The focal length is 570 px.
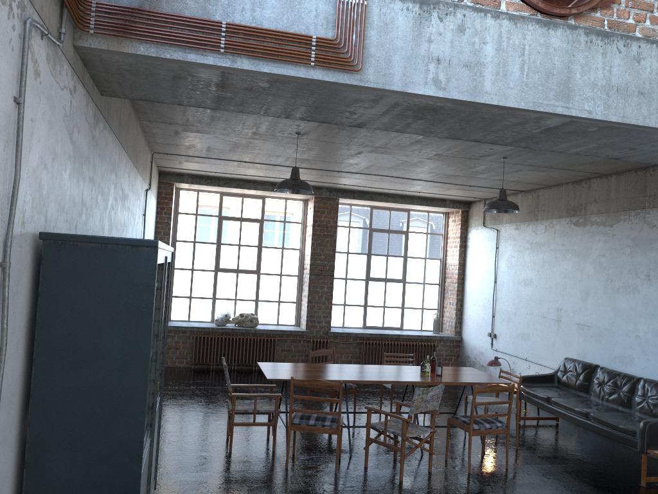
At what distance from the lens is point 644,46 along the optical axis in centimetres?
430

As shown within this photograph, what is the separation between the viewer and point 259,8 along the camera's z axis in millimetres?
3625

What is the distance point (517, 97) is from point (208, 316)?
31.6ft

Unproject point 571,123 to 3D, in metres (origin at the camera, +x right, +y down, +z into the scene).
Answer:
(1.86, -0.94, 4.36)

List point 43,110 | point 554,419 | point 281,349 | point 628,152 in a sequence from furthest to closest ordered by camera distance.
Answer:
point 281,349
point 554,419
point 628,152
point 43,110

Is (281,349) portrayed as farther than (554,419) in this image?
Yes

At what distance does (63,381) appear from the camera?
2.83 meters

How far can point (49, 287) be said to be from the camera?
111 inches

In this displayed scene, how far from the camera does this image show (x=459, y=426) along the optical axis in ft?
21.8

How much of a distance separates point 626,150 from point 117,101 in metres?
4.65

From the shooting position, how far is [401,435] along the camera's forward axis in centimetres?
610

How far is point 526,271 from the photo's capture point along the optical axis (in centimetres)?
1059

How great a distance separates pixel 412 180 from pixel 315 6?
6.97m

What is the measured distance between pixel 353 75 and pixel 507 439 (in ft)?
16.0

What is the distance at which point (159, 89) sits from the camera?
13.6 feet

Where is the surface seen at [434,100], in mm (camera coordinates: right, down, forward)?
(742, -1026, 3999)

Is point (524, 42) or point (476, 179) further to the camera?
point (476, 179)

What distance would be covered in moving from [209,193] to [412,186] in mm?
4453

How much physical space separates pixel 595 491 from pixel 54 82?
634cm

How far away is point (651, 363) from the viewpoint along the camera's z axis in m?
7.61

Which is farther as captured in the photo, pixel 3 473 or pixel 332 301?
pixel 332 301

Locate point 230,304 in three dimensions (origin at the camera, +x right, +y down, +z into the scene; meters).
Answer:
(-2.17, 1.27, 12.55)

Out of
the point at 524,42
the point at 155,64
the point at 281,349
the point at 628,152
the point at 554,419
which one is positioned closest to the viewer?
the point at 155,64
